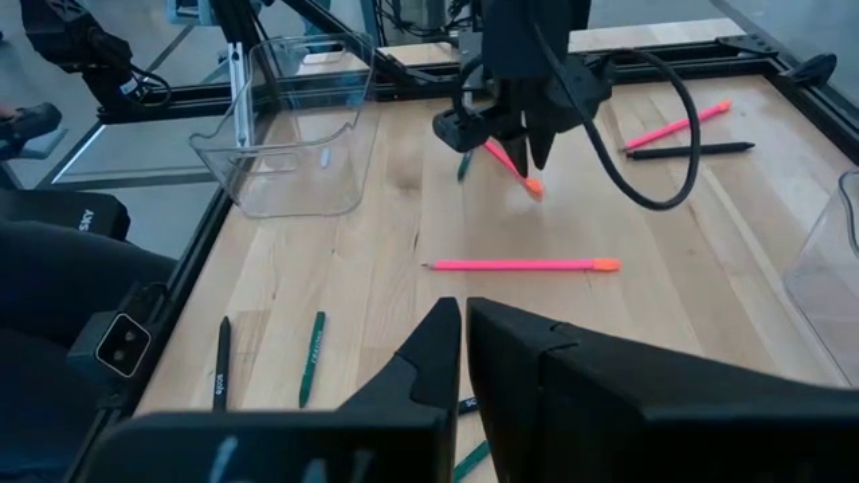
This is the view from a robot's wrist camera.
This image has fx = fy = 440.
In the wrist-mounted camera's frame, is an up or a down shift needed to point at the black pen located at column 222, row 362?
Down

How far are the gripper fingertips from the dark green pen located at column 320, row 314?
325 mm

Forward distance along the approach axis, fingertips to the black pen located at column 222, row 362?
225 mm

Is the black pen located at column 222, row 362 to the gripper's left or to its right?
Left

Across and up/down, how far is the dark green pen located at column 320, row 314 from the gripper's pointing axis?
112 mm to the left / 152 mm down

